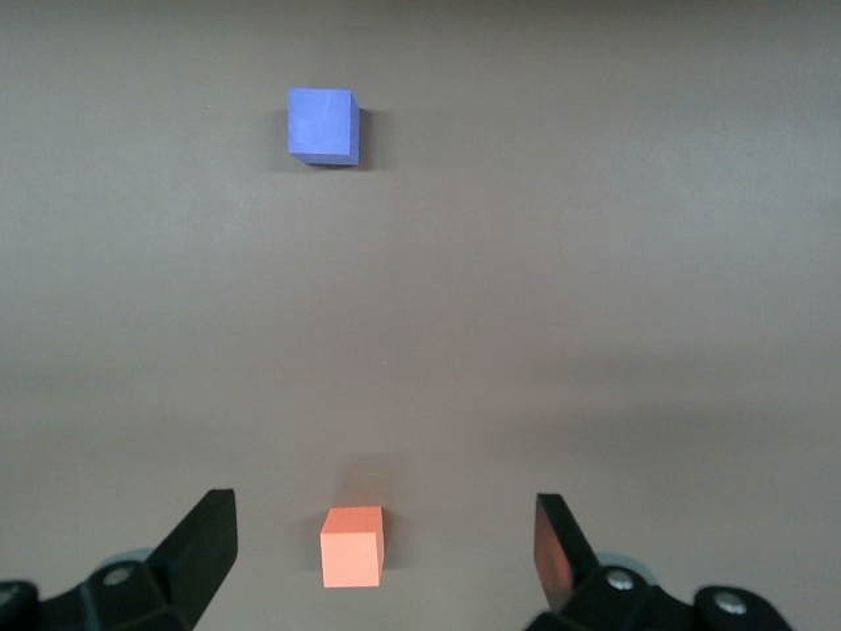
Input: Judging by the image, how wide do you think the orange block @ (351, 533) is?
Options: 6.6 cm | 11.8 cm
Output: 6.6 cm
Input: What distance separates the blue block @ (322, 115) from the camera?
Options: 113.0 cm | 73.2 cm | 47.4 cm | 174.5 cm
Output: 47.4 cm
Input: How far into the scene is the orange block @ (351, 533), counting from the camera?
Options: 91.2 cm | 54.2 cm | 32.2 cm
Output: 54.2 cm
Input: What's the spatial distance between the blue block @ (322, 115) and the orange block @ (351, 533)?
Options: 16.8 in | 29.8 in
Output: 16.8 in
